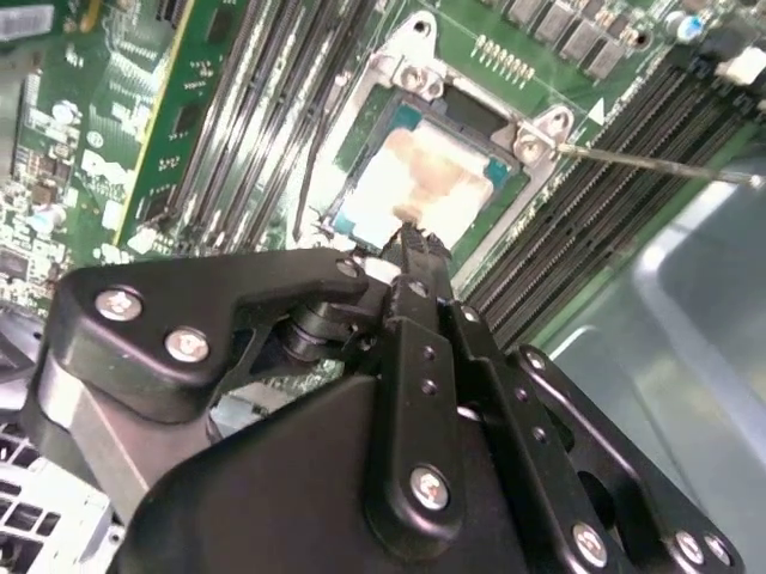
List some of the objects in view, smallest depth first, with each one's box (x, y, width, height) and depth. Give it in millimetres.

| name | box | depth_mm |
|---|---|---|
| black memory slot | [189, 0, 111, 231] | 144 |
| black memory slot | [226, 0, 147, 251] | 147 |
| green motherboard | [0, 0, 756, 316] | 152 |
| black memory slot | [211, 1, 129, 239] | 160 |
| black memory slot | [166, 2, 109, 214] | 174 |
| black memory slot | [468, 59, 276, 291] | 179 |
| white plastic grid | [0, 425, 123, 149] | 218 |

